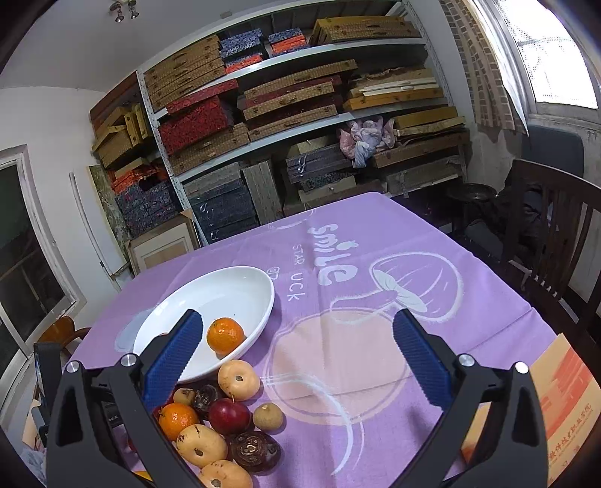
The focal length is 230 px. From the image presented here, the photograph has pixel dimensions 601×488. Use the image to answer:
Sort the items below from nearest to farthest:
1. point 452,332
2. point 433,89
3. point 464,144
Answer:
point 452,332
point 433,89
point 464,144

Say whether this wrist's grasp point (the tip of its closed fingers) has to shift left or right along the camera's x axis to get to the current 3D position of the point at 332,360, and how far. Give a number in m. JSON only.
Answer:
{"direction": "right", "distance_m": 0.037}

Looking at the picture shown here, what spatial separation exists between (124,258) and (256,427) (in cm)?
176.3

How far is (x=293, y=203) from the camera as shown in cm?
142.0

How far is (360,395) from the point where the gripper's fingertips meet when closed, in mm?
123

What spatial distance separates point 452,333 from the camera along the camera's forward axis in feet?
0.619

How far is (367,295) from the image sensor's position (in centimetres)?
29.4

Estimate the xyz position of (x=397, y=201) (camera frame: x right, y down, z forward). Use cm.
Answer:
(60.5, -27.6, 127.4)

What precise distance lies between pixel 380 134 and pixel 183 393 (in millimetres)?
1384

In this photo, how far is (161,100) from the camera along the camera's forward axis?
1051 mm

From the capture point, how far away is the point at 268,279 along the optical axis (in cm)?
34.6

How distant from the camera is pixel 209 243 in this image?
149.7cm

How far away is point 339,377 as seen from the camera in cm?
20.1

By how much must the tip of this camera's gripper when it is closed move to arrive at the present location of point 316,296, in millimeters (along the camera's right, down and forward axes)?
(27, 35, 202)

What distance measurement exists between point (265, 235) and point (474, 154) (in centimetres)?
152.5

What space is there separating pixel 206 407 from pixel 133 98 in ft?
6.592

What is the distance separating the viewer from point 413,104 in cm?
108.5

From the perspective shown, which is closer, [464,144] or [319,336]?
[319,336]

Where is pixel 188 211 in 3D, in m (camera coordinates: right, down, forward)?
(-0.690, -0.230, 1.336)

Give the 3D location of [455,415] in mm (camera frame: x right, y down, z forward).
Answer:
(42, 45, 38)

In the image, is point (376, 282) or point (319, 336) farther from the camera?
point (376, 282)

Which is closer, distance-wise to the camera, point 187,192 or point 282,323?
point 282,323

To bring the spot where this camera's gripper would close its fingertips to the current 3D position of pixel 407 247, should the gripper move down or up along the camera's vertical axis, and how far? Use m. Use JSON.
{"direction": "up", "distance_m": 0.036}

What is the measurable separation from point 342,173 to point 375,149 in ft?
0.828

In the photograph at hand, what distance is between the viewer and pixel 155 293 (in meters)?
0.531

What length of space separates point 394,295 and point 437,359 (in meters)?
0.225

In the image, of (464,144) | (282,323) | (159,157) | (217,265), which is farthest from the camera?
(159,157)
